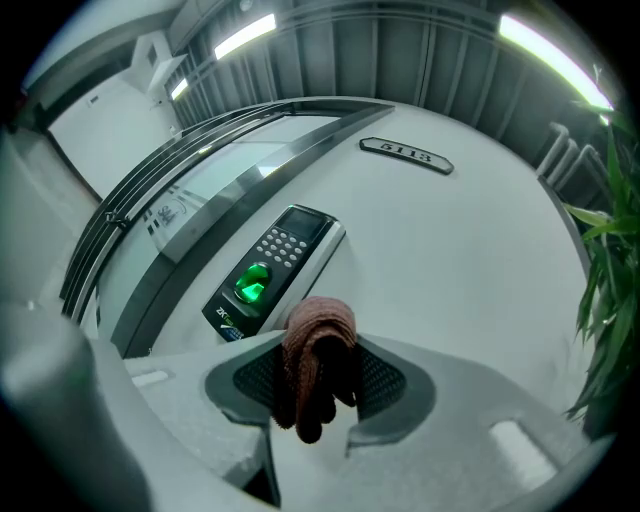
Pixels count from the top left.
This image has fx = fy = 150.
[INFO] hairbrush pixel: not visible
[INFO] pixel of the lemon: lemon not visible
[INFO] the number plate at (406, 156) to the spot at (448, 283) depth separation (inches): 6.2
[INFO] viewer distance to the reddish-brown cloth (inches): 2.8
